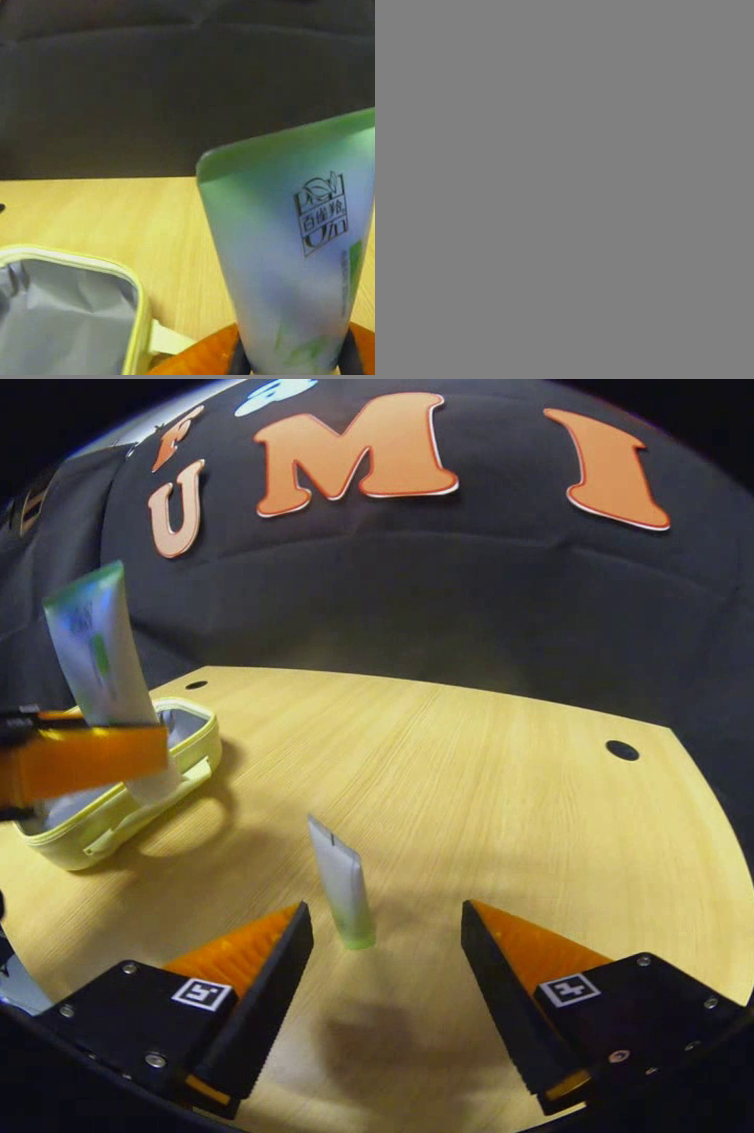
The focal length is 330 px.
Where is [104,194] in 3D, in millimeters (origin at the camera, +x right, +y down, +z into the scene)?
(-165, 14, 629)

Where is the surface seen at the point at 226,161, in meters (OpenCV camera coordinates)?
(0.008, -0.006, 0.065)

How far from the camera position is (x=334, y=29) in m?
0.45

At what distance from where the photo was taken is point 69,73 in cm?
54.1

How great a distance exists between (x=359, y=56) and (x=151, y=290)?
20.99 inches

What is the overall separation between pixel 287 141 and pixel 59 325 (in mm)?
370

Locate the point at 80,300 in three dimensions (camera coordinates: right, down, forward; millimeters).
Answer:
(-135, 144, 353)

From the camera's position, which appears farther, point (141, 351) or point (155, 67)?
point (155, 67)

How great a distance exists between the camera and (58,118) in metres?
0.60

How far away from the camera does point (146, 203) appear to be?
0.58 metres

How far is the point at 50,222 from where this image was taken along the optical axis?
54.4 centimetres

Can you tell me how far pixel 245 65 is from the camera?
1.662 ft

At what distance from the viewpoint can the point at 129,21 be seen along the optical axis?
47.8 cm

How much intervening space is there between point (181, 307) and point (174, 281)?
0.05 metres

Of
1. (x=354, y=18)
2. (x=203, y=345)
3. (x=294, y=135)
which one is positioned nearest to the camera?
(x=294, y=135)

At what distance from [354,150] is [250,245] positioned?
0.04 m

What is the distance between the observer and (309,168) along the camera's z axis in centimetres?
6.7

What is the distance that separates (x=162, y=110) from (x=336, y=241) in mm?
531

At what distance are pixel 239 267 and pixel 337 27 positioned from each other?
53.9cm

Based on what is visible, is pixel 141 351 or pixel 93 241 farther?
pixel 93 241

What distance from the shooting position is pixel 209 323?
324mm

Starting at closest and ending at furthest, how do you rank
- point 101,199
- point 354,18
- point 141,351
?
point 141,351
point 354,18
point 101,199

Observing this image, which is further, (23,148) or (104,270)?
(23,148)
